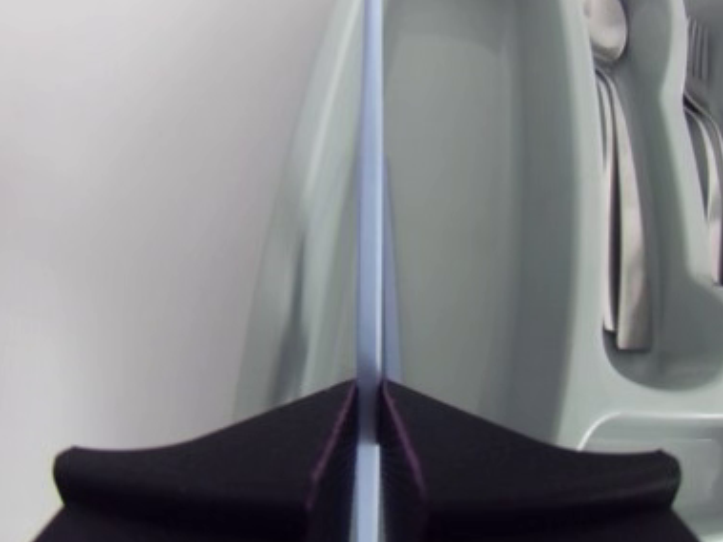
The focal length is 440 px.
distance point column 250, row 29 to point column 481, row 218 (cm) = 15.7
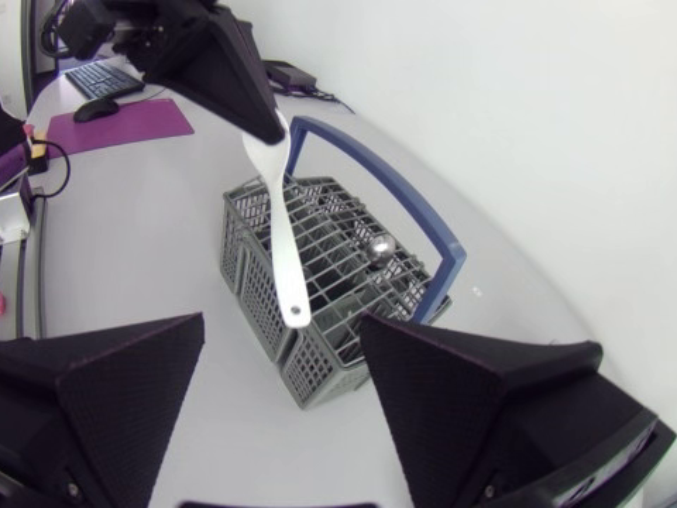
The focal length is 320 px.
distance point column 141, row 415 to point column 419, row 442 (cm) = 6.9
